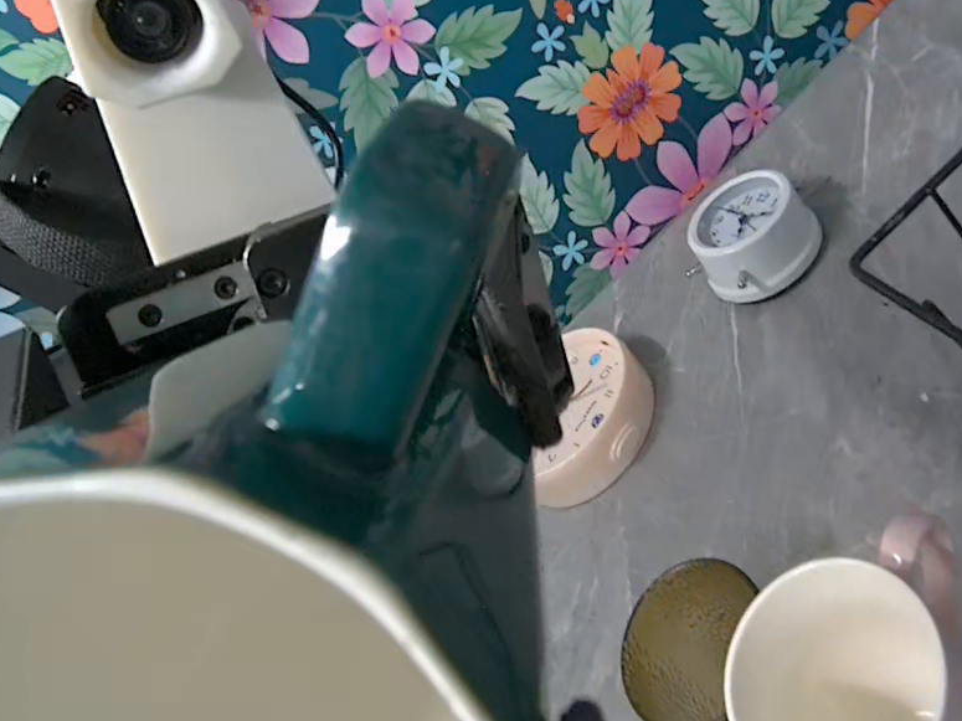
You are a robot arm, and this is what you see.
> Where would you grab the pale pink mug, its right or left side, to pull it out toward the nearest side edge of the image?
Right.
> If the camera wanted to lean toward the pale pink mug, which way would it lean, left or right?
Right.
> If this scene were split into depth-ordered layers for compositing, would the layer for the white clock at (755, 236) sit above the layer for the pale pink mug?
No.
